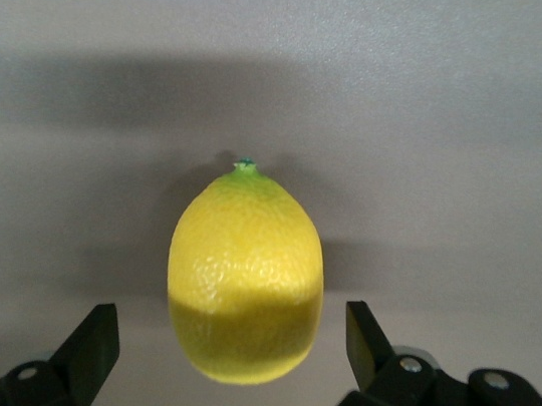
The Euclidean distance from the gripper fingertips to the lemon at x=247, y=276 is 40 millimetres.
